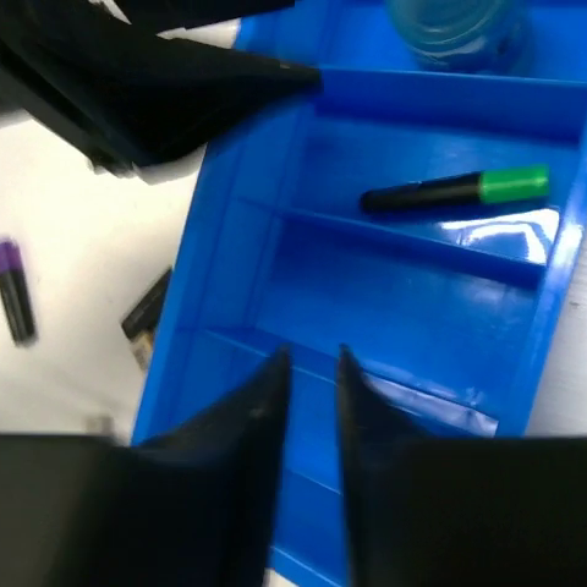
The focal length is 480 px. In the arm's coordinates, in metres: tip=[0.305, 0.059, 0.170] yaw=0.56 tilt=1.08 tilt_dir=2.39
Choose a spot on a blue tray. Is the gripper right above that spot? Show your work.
Blue tray: at (444, 305)
Where the gripper would land: (433, 359)
Gap right in the picture ~ 0.007 m
Gap up in the picture ~ 0.032 m
Picture right, in the arm's axes = (cos(yaw), sin(yaw)) = (cos(0.56), sin(0.56)) = (0.847, 0.531)
Picture up, in the arm's axes = (-sin(yaw), cos(yaw)) = (-0.531, 0.847)
Move = gap right * picture right + gap up * picture up = 0.007 * (0.847, 0.531) + 0.032 * (-0.531, 0.847) = (-0.011, 0.031) m
Goal = tip + move = (0.305, 0.059) + (-0.011, 0.031) = (0.294, 0.090) m
Distance to move = sqrt((-0.011)**2 + 0.031**2) = 0.033 m
Lined up (within 0.02 m)? 0.033 >= 0.02, so no
